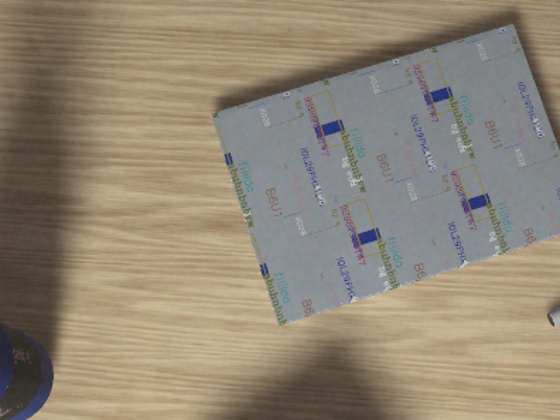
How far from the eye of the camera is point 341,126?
769mm

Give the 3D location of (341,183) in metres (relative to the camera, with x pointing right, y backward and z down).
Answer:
(0.040, -0.762, -0.018)

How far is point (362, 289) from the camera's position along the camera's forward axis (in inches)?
29.42

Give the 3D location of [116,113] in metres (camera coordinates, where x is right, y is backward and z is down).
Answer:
(-0.108, -0.786, -0.064)

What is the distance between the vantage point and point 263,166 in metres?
0.76

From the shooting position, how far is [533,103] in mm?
773

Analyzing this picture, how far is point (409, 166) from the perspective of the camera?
2.507ft

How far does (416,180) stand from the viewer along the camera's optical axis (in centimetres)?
76.2

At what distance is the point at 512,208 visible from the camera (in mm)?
758

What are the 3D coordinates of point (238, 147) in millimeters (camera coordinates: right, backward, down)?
(-27, -766, -41)

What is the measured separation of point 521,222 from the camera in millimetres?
756

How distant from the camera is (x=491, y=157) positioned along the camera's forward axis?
765mm
